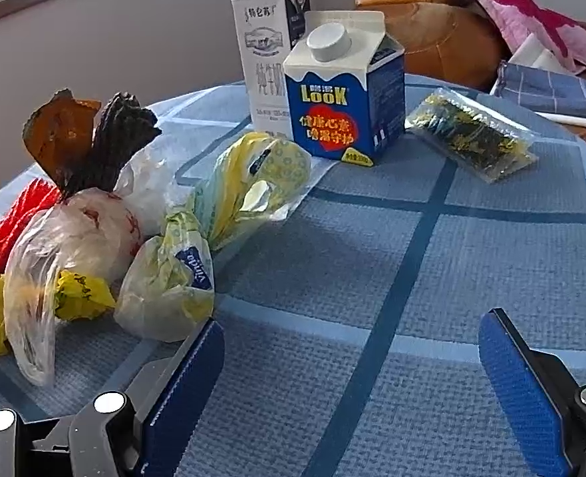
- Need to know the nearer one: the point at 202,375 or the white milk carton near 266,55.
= point at 202,375
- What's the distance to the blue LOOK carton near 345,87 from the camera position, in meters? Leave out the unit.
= 0.275
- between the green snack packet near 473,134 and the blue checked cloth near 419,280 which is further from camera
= green snack packet
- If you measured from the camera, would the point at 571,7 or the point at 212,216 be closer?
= point at 212,216
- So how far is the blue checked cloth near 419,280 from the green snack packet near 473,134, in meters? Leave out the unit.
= 0.146
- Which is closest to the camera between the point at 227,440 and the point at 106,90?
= point at 227,440
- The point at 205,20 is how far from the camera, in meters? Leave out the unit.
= 1.804
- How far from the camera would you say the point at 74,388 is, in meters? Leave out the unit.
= 0.175
